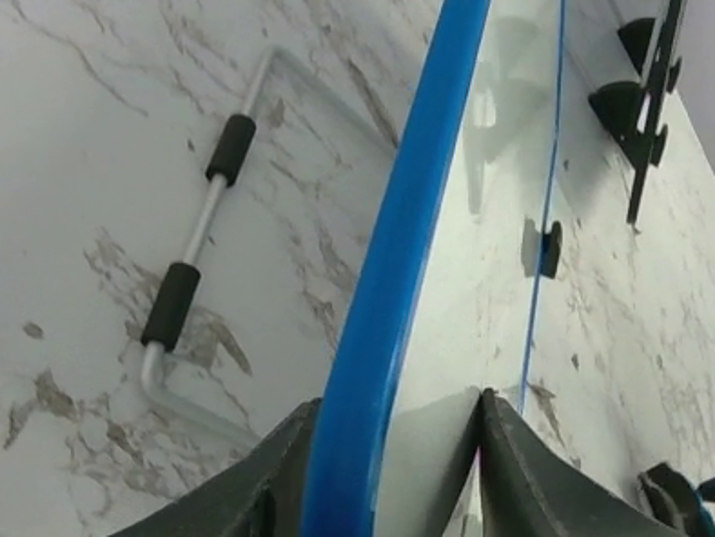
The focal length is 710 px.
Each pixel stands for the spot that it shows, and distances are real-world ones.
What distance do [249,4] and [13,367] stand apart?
173 millimetres

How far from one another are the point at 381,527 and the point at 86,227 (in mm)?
148

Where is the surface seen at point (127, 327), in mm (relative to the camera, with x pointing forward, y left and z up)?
(207, 65, -17)

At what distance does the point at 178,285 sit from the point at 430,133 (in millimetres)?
126

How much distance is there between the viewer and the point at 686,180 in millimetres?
666

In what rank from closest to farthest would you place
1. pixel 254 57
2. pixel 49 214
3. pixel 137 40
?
pixel 49 214 → pixel 137 40 → pixel 254 57

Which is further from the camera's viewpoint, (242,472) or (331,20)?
(331,20)

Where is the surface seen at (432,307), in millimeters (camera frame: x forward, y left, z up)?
(112, -12, -6)

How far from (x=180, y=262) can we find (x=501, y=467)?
0.481ft

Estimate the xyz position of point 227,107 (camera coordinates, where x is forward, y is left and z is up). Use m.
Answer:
(0.263, 0.046, 0.057)

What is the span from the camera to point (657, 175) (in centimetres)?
60.2

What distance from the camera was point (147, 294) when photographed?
0.215 meters

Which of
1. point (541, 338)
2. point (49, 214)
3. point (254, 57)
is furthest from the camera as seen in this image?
point (541, 338)

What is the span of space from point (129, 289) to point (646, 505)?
0.337m

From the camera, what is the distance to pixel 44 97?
21.2 cm

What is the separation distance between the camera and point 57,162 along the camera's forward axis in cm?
20.8

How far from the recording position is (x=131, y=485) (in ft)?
0.628

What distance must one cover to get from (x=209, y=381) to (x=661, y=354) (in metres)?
0.380

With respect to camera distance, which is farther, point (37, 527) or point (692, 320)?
point (692, 320)

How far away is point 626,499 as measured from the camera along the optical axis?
0.391 meters

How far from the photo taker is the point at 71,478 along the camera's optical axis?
18.1 centimetres

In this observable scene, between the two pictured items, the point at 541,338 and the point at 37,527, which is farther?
the point at 541,338

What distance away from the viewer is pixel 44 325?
19.0cm
